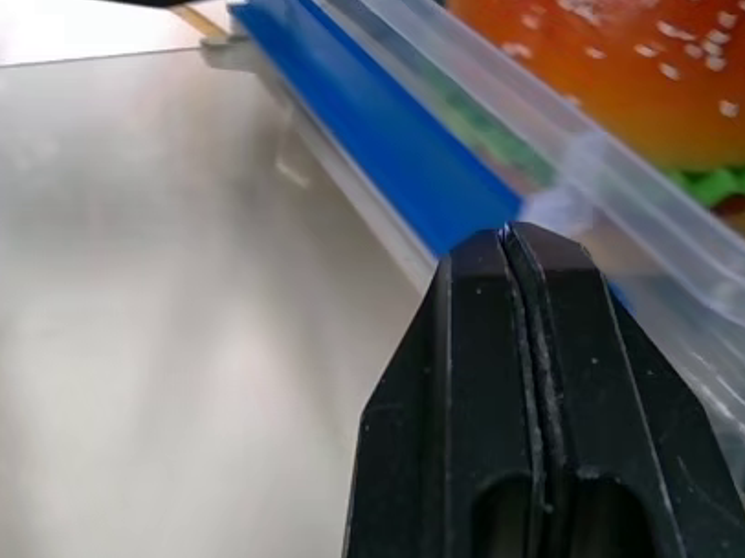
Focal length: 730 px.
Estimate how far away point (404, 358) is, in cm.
7.2
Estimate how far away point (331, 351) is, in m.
0.210
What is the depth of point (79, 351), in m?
0.198
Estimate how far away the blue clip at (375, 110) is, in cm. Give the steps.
Physical size ~ 1.9 cm
Opposite edges: (341, 147), (399, 86)
Size in pixels = sqrt((399 - 341)**2 + (147 - 86)**2) = 84 px
Distance from the camera = focal length * physical size / size in pixels = 730 * 1.9 / 84 = 16.5 cm
